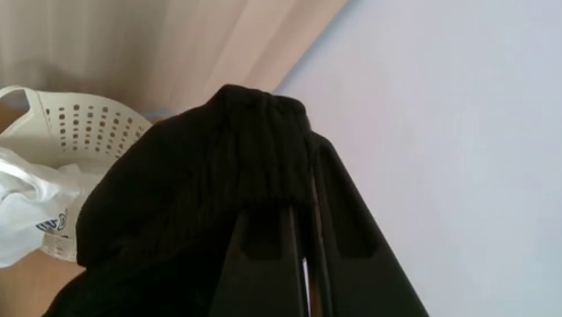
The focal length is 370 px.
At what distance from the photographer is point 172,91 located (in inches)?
48.70

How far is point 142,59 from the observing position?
1063 mm

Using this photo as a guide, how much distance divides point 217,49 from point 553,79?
79.6cm

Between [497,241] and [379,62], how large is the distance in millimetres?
442

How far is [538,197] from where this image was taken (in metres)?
0.522

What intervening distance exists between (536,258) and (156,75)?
1.045 metres

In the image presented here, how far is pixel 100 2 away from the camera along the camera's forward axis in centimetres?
84.4

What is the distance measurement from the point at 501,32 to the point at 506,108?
0.125 m

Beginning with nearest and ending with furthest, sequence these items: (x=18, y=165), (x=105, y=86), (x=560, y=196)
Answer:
(x=560, y=196) → (x=18, y=165) → (x=105, y=86)

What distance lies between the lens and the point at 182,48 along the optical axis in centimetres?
103.5

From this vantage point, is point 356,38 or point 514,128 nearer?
point 514,128

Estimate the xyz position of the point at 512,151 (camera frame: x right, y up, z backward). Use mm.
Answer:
(343, 11, -558)

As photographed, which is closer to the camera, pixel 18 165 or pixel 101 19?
pixel 18 165

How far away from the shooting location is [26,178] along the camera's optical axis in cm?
73.1

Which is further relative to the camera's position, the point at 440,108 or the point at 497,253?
the point at 440,108

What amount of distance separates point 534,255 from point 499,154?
152 mm

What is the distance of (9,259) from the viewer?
2.394 feet

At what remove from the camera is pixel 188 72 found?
113.9 centimetres

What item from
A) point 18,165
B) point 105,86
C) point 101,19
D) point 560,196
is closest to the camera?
point 560,196

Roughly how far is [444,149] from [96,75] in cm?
97.1

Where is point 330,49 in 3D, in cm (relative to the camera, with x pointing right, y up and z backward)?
(13.3, 29.2, -100.2)

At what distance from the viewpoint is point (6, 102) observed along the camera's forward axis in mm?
1101

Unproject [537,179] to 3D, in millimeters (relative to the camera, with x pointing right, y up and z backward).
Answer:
(358, -29, -526)
